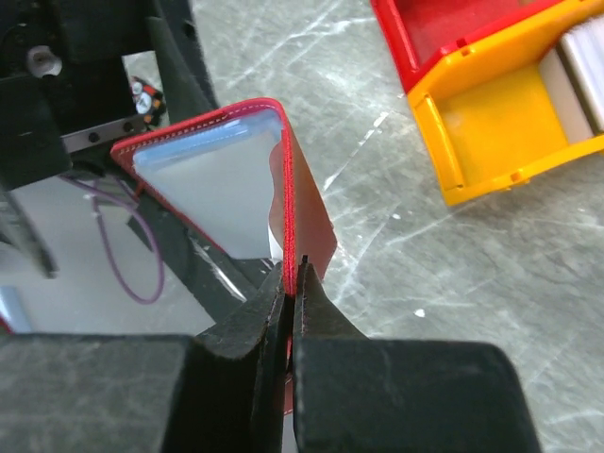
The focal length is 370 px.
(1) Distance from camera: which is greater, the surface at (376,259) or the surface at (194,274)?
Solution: Farther: the surface at (194,274)
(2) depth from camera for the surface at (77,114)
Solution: It's about 204 mm away.
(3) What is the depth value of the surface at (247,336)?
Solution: 76 mm.
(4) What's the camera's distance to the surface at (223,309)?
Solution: Roughly 480 mm.
